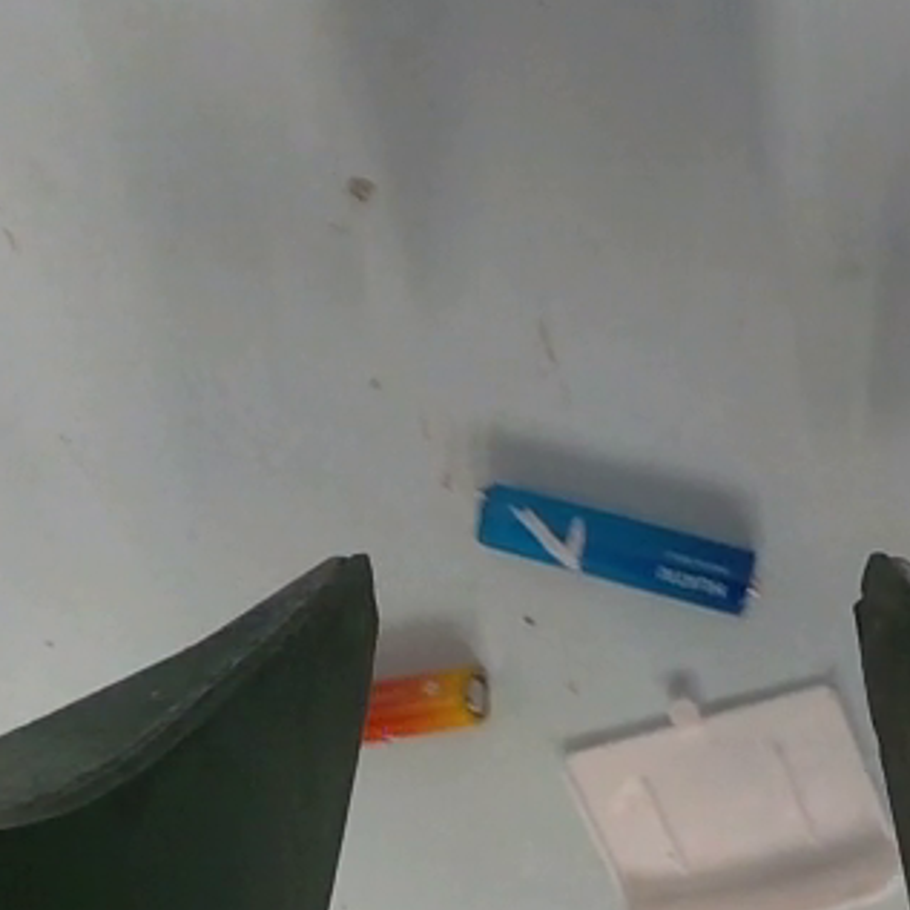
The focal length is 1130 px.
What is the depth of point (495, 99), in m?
0.162
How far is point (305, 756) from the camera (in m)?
0.117
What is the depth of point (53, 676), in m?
0.214
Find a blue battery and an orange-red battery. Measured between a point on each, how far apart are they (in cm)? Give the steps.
Blue battery: pixel (532, 523), depth ~ 17.0 cm
Orange-red battery: pixel (434, 701), depth ~ 18.5 cm
Difference across the image ~ 3.5 cm
Depth difference = 18.5 - 17.0 = 1.5 cm
Straight-line distance = sqrt(difference across the image**2 + depth difference**2) = sqrt(3.5**2 + 1.5**2) = 3.8 cm
